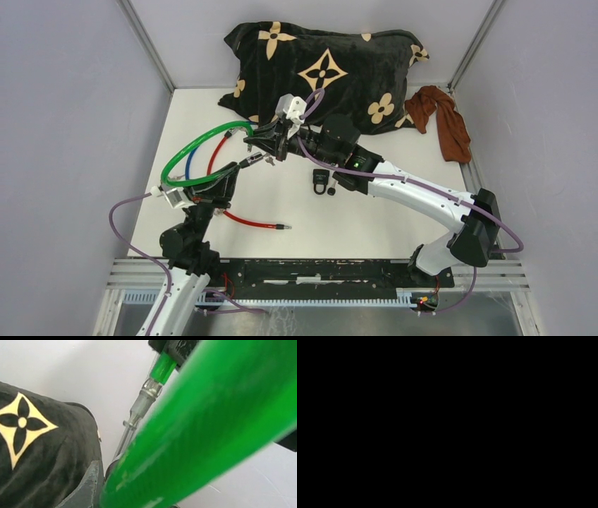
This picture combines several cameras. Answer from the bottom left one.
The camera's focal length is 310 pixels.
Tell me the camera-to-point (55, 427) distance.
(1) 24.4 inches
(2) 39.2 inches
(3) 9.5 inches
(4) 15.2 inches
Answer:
1
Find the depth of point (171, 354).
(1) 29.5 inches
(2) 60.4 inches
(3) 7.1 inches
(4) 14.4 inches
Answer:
3
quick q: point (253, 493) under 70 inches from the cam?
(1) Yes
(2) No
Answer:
1
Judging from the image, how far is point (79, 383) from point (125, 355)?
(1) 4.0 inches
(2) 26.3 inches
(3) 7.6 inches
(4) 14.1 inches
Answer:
3
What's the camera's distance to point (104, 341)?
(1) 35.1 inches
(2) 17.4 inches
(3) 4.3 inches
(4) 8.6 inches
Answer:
1
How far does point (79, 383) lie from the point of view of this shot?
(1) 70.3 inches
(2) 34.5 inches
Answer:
2
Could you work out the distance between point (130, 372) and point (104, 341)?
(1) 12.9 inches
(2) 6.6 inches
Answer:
2
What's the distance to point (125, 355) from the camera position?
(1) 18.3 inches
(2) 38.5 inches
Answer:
2
